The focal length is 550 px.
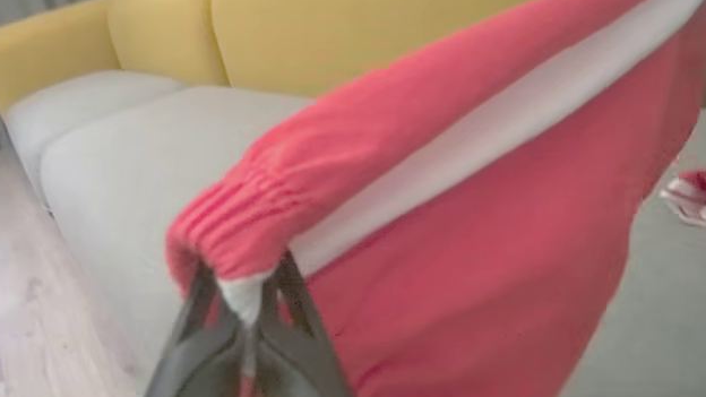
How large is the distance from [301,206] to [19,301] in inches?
59.40

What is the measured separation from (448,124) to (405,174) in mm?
16

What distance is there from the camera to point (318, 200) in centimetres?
9.9

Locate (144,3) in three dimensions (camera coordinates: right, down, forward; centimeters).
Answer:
(-76.8, -72.7, 196.0)

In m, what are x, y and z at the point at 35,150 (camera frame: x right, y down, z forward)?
(-0.922, -0.142, 1.482)

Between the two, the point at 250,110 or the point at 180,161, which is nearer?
the point at 180,161

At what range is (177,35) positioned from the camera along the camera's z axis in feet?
5.86

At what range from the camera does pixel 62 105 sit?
1.75 meters

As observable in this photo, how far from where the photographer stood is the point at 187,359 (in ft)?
0.23

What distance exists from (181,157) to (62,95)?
1.34 metres

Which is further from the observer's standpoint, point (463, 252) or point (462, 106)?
point (463, 252)

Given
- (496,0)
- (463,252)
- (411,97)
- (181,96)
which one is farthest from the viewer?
(181,96)

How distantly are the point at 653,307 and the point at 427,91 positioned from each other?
33.3 centimetres

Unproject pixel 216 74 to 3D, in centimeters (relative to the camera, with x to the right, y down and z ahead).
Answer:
(-42.2, -38.9, 168.5)

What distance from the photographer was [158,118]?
1252 mm

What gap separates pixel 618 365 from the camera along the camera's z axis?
1.147 ft

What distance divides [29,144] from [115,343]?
0.85 metres

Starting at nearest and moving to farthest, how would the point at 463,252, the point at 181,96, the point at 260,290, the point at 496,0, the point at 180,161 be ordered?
the point at 260,290, the point at 463,252, the point at 496,0, the point at 180,161, the point at 181,96

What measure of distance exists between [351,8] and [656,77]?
94.3 centimetres

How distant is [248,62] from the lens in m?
1.51

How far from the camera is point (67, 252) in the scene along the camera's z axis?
151.8 cm

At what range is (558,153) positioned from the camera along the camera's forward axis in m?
0.17
